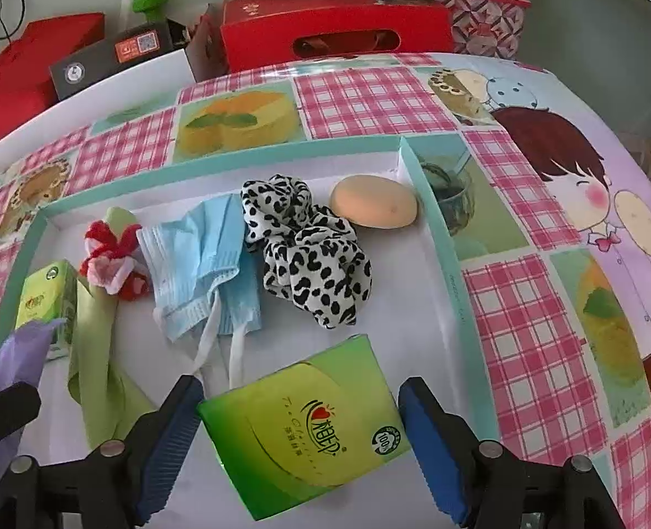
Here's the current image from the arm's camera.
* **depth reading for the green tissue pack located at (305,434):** 3.8 inches
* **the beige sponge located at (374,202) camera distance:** 6.9 inches
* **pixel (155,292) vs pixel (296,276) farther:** Pixel (155,292)
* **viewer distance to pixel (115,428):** 5.1 inches
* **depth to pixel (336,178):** 8.6 inches
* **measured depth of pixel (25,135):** 13.0 inches
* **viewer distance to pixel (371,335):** 6.4 inches
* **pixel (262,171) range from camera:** 8.4 inches
